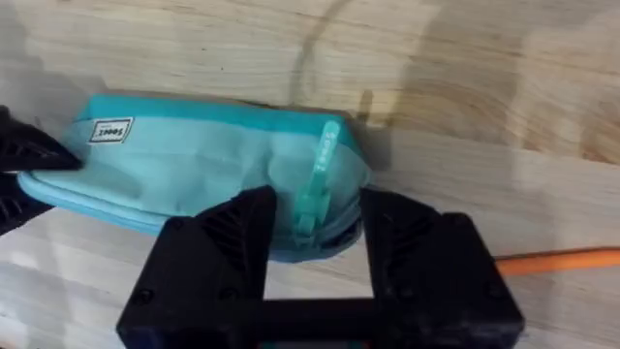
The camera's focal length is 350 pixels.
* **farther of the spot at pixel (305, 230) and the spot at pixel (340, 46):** the spot at pixel (340, 46)
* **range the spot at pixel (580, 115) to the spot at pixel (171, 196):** 25.6 cm
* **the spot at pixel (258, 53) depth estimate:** 25.3 cm
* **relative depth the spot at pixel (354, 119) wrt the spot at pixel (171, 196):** 3.7 cm
